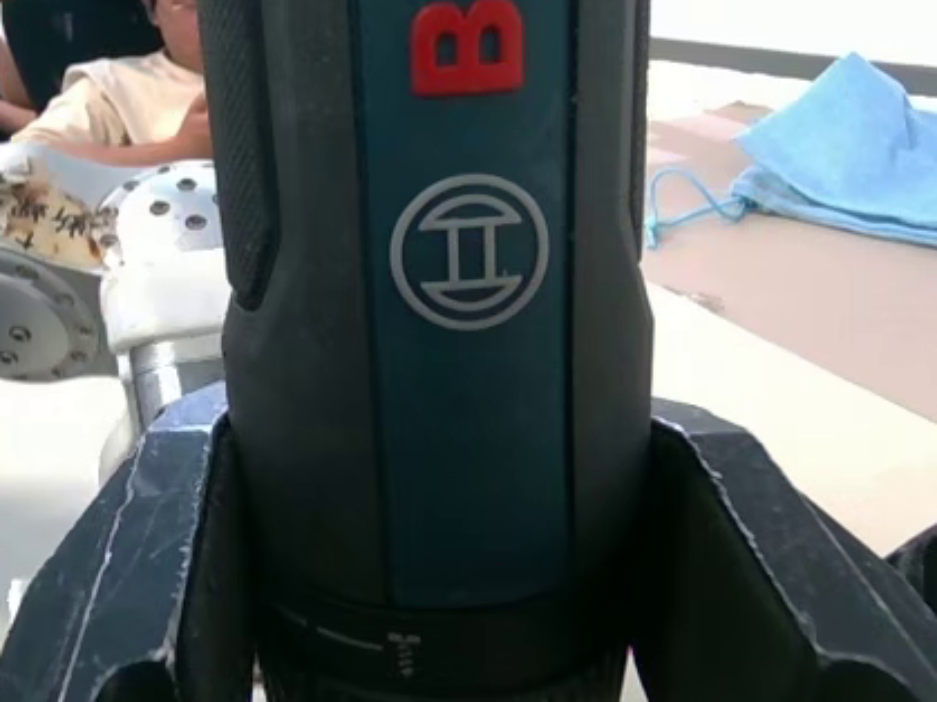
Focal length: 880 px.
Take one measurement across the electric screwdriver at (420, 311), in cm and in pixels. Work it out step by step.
True size ≈ 3.3 cm
Opposite edges: (229, 311), (647, 311)
Size in the image = 647 - 229 = 418 px
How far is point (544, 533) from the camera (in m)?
0.070
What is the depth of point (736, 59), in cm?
89.3
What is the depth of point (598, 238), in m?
0.065
